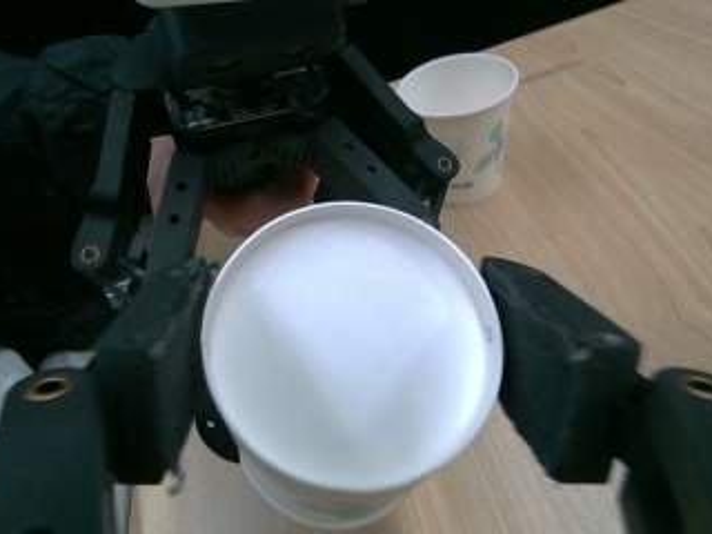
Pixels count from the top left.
Does the paper cup at 352,337 stretch wider than 35 mm? Return JSON. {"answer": true}
For this image, determine the depth of the paper cup at 352,337. [millimetres] Return JSON. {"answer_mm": 82}
